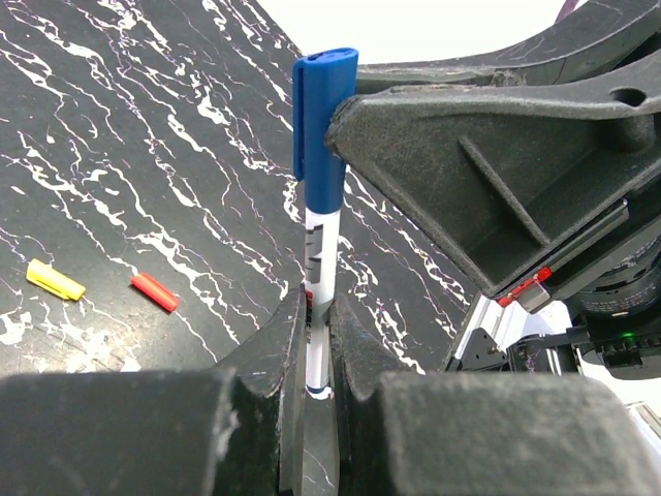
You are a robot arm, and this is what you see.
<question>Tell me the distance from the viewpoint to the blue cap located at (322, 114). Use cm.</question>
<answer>9.3 centimeters</answer>
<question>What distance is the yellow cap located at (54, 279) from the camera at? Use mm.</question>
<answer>300 millimeters</answer>
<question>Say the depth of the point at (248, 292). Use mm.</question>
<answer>396 millimeters</answer>
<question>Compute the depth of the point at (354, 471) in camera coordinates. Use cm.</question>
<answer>6.5 centimeters</answer>
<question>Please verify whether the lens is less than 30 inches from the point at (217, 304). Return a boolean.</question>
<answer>true</answer>
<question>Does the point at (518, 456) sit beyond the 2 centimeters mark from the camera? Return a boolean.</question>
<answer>true</answer>
